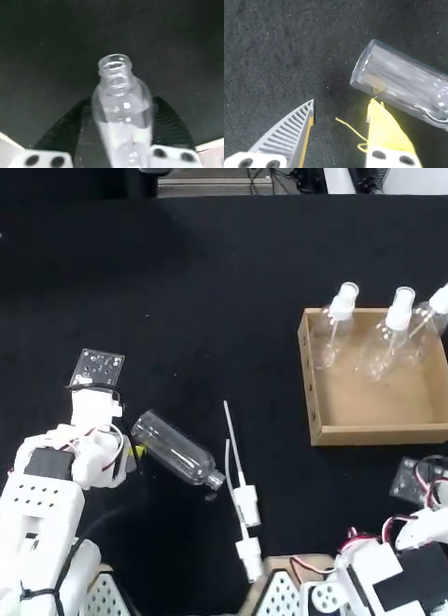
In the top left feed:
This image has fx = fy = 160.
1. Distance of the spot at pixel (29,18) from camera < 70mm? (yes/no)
No
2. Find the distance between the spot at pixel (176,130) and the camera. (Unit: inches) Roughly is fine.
4in
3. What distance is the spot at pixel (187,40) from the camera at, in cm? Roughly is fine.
12cm
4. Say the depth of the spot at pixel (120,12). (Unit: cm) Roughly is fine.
10cm
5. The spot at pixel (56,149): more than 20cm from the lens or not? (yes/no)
No
